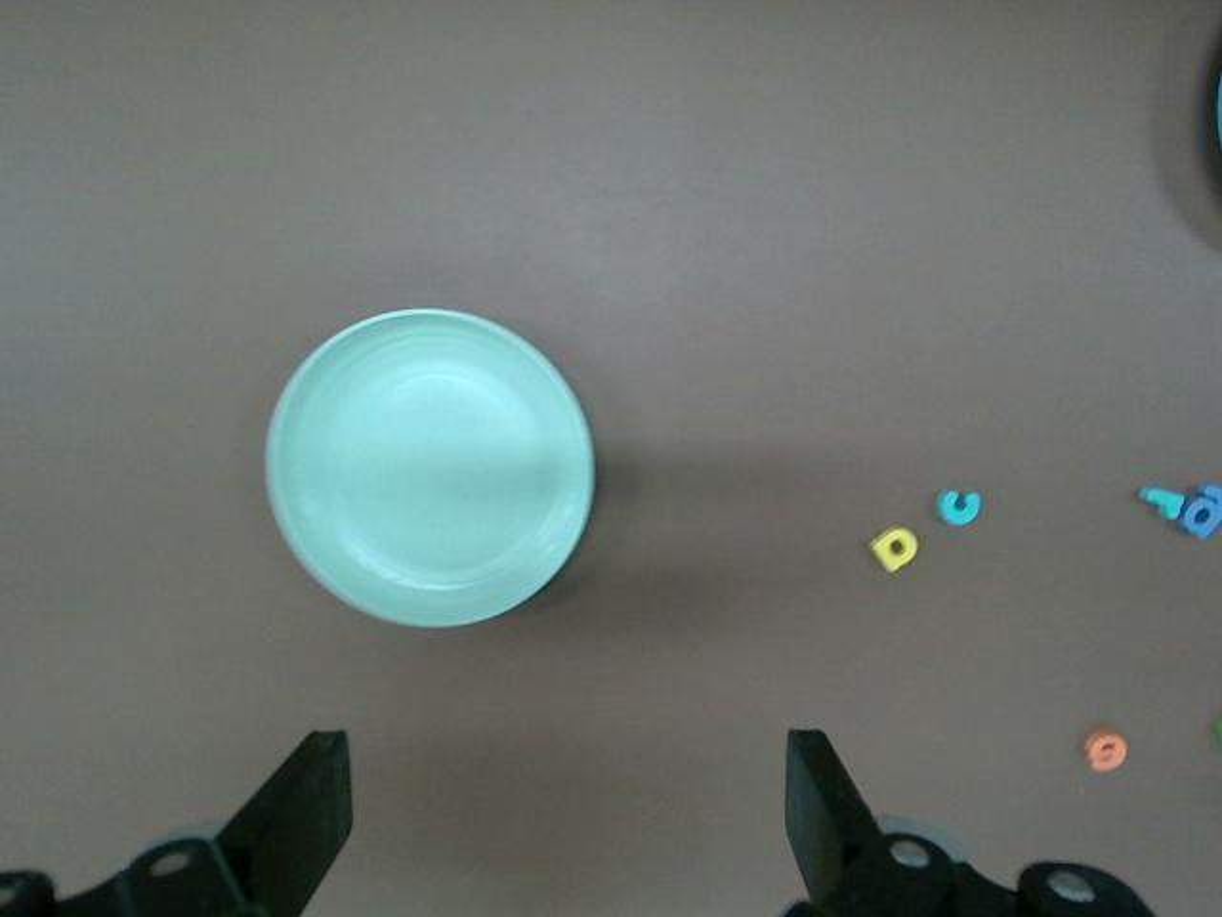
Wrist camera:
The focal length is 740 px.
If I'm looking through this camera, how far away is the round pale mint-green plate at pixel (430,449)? That's 47.0 cm.
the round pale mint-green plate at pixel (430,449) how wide 19.8 cm or so.
